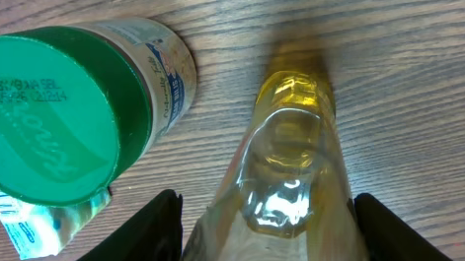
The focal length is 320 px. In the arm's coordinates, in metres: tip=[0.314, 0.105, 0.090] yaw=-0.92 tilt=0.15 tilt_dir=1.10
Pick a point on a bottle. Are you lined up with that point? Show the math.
Bottle: pixel (277, 222)
Going straight down, the gripper lands at: (288, 102)
Error right in the image ≈ 0.001 m
Error up in the image ≈ 0.009 m (measured in the arm's xy plane; from this camera angle, the point appears below the landing spot)
Image right, in the arm's axes = (cos(yaw), sin(yaw)) = (cos(-0.92), sin(-0.92)) = (0.606, -0.796)
Image up, in the arm's axes = (-sin(yaw), cos(yaw)) = (0.796, 0.606)
Move = error right × image right + error up × image up = 0.001 × (0.606, -0.796) + 0.009 × (0.796, 0.606) = (0.008, 0.005) m
Goal = tip + move = (0.314, 0.105) + (0.008, 0.005) = (0.322, 0.110) m
Length of the move = √(0.008² + 0.005²) = 0.009 m
Lined up (within 0.02 m)? 0.009 < 0.02, so yes
